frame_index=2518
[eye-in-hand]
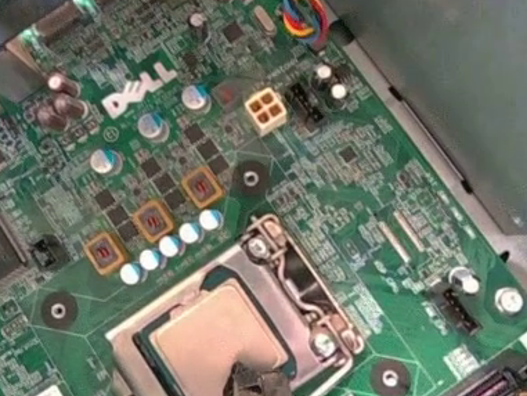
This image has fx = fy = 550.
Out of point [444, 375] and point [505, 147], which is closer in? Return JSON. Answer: {"value": "point [505, 147]"}
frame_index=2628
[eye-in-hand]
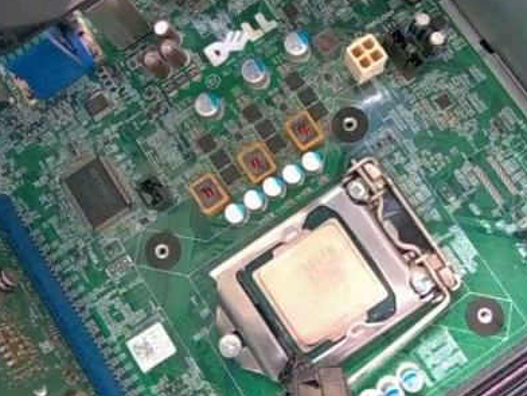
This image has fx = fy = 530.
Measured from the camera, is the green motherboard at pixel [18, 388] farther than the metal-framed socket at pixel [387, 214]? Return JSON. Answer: {"value": false}
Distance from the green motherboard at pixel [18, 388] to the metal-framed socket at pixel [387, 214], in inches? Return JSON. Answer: {"value_in": 4.6}
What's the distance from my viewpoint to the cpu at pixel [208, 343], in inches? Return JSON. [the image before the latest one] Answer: {"value_in": 6.7}
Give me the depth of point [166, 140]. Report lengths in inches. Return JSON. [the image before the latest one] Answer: {"value_in": 7.2}
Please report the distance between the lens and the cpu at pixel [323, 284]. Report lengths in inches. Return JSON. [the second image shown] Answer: {"value_in": 6.7}
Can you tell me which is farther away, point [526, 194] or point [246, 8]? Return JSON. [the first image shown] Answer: {"value": "point [246, 8]"}
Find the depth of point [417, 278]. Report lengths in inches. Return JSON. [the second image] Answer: {"value_in": 6.7}
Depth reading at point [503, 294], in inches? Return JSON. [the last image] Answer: {"value_in": 6.7}
